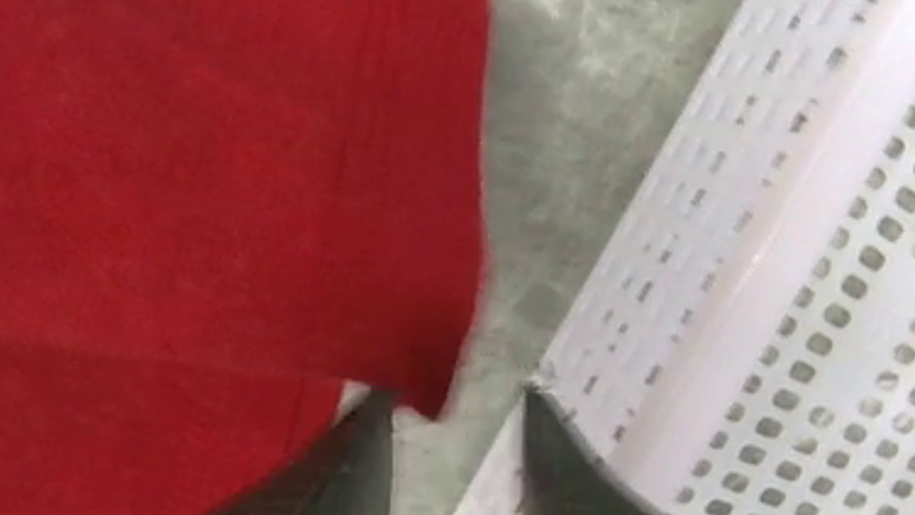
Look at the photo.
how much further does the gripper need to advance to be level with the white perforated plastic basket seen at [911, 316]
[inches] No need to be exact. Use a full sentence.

Moving straight along its axis, the tool tip reaches the level of the white perforated plastic basket seen at [911, 316] after 4 in.

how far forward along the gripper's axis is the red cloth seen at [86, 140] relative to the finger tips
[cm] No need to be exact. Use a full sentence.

The remaining forward travel before the fingers are even with the red cloth seen at [86, 140] is 6 cm.

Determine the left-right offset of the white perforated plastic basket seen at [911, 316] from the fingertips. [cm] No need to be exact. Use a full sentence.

Laterally, the white perforated plastic basket seen at [911, 316] lies away from the gripper tips by 13 cm to the right.

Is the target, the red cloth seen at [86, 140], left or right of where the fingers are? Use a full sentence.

To center on the red cloth seen at [86, 140], the arm must translate left.

